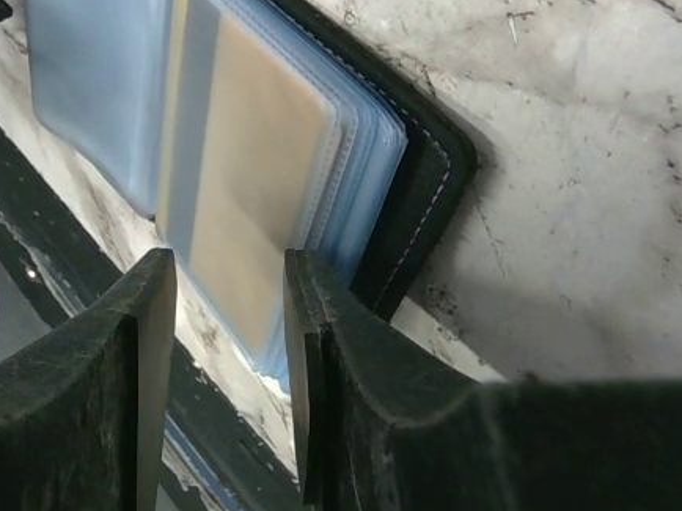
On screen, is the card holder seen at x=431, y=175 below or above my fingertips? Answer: Above.
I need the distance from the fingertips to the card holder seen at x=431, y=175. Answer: Roughly 2.0 inches.
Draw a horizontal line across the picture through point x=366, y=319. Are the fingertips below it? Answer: No.
